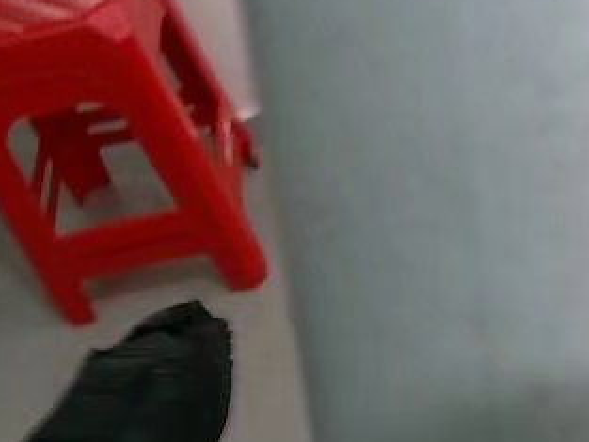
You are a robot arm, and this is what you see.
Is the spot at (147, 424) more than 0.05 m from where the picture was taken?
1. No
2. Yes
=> 2
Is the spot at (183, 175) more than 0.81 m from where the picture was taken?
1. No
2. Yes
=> 2
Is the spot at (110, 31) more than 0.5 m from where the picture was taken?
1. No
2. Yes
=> 2
